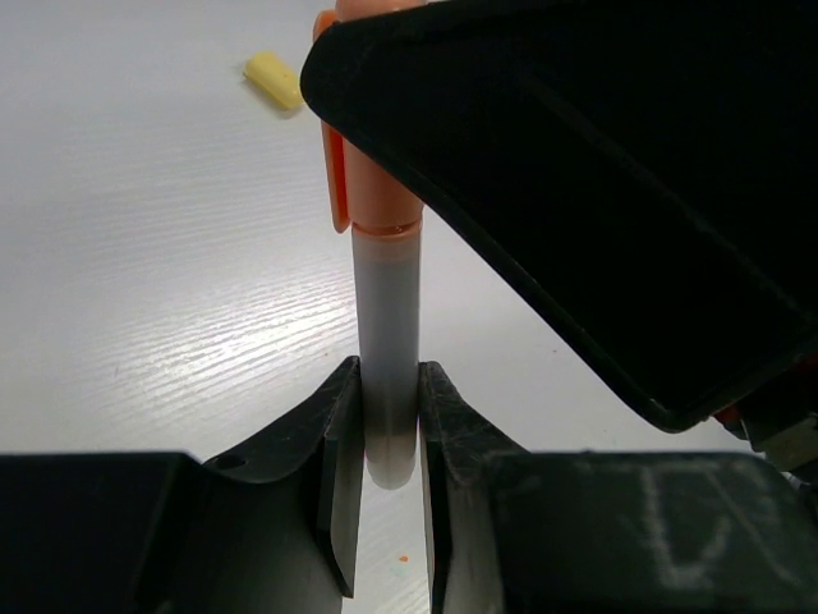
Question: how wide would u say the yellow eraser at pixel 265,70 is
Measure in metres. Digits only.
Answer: 0.021

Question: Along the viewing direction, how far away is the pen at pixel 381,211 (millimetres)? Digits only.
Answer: 99

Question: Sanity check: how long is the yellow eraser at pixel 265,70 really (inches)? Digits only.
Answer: 1.7

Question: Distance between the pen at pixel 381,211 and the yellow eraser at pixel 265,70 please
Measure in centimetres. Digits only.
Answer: 28.5

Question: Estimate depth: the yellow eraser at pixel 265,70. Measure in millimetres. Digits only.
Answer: 329

